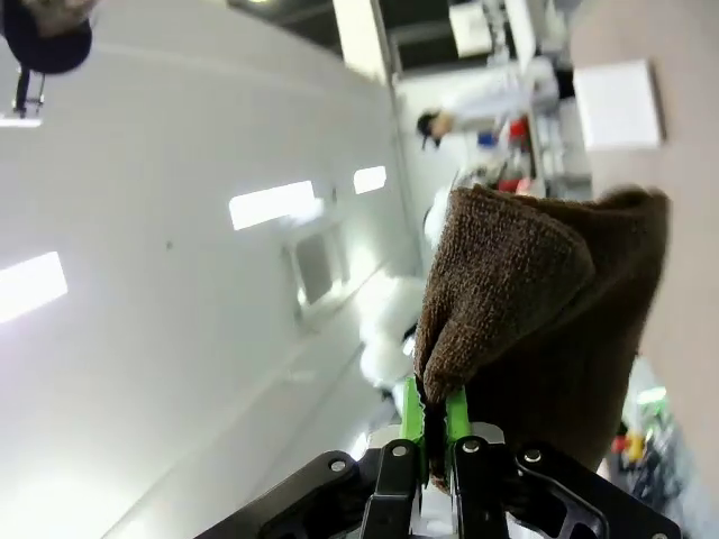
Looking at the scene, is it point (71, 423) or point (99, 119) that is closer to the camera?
point (71, 423)

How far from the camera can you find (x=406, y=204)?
5.612 metres

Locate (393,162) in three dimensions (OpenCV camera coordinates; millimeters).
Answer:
(553, -1642, 5448)

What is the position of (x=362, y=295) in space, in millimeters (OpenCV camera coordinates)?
(91, 143, 4192)

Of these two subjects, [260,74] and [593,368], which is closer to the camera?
[593,368]

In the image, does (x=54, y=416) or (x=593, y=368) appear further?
(x=54, y=416)

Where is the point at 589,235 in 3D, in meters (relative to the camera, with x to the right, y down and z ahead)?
(0.073, -0.015, 0.113)

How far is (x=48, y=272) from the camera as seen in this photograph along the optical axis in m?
1.290

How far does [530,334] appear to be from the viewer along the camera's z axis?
0.126 metres

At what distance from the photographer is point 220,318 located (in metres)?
2.249

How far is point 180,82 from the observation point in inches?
77.89

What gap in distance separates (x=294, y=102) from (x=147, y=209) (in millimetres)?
1843

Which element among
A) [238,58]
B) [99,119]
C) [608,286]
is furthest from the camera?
[238,58]

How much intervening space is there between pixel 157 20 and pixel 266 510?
98.25 inches

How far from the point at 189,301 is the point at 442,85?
4.549 m

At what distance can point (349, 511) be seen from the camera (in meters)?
0.092

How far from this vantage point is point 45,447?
3.845 ft

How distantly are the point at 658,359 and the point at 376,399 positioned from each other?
3978mm

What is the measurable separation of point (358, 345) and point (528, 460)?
13.000 feet

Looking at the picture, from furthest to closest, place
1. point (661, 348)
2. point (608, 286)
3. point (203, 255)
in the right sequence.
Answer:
point (203, 255) > point (661, 348) > point (608, 286)

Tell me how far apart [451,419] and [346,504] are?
0.038 m

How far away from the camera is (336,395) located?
3479mm

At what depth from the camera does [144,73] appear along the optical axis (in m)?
1.728
